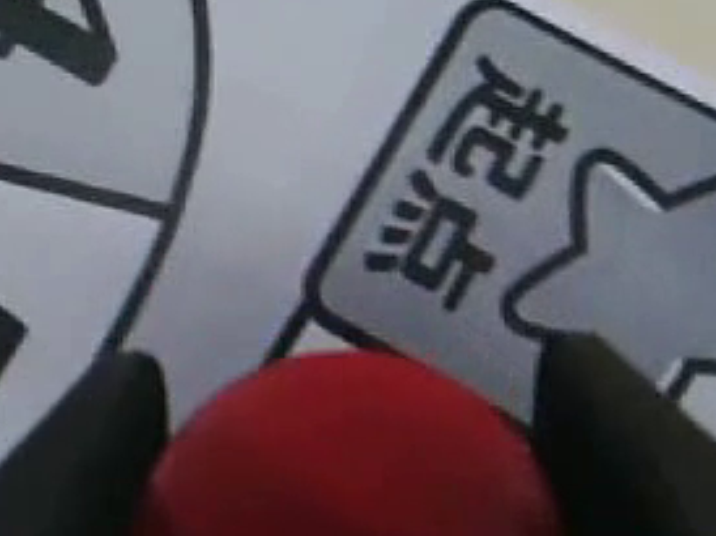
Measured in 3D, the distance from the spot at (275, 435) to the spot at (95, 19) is 0.101 meters.
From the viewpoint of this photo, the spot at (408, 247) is 0.182 meters away.
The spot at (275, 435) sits 0.102 meters from the camera.
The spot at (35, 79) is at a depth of 0.184 meters.
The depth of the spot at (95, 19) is 0.184 meters.
